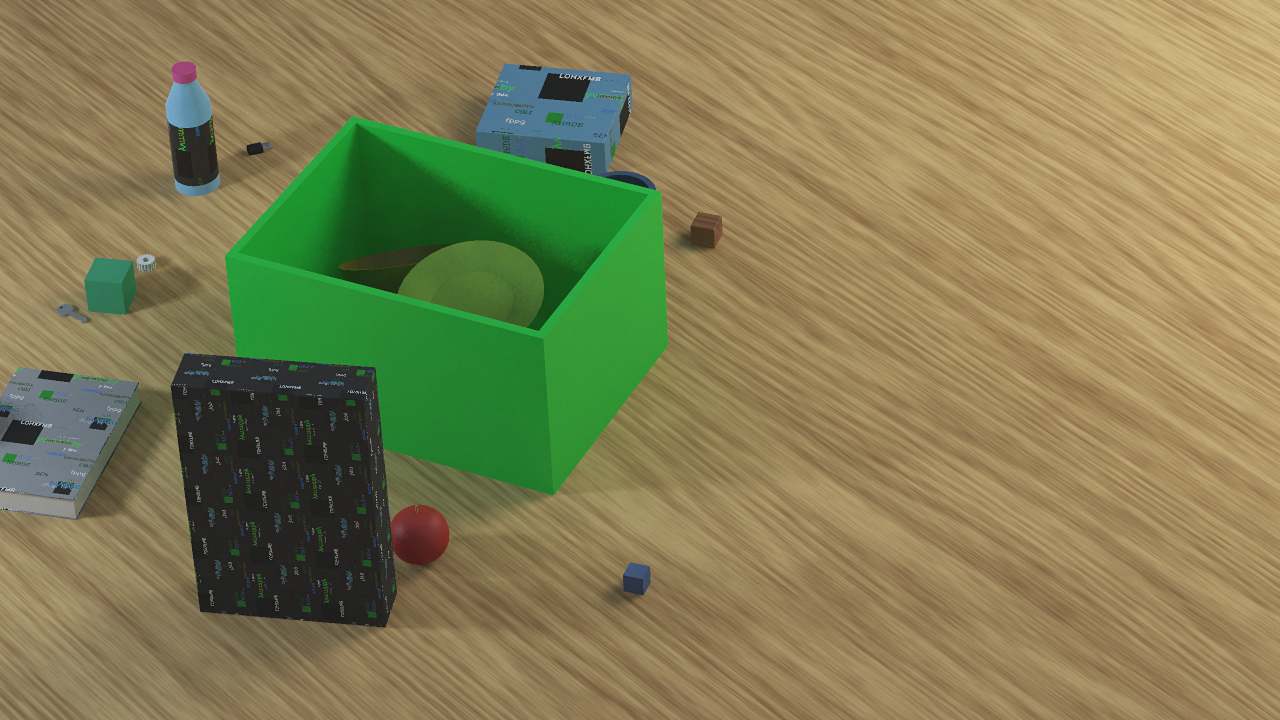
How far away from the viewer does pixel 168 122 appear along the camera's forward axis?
5398mm

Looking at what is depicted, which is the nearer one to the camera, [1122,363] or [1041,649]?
[1041,649]

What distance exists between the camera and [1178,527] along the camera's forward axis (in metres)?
4.87

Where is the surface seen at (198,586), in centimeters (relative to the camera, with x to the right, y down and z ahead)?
(-47.8, 24.5, 479.7)

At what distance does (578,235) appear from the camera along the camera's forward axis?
5.12m

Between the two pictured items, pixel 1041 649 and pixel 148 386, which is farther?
pixel 148 386

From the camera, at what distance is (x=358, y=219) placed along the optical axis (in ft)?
17.18

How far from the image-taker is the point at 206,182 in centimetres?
543.8

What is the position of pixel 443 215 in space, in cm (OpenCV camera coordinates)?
(-23.0, -16.9, 519.2)

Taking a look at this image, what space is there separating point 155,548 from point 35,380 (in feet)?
1.05

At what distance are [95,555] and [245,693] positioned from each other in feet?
0.98

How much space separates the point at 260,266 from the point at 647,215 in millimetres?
441

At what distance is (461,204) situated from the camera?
5169 mm

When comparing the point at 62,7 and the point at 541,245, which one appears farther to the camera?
the point at 62,7

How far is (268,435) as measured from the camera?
4.65m

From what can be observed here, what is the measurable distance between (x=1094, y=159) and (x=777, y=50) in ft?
1.52

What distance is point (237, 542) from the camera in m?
4.75
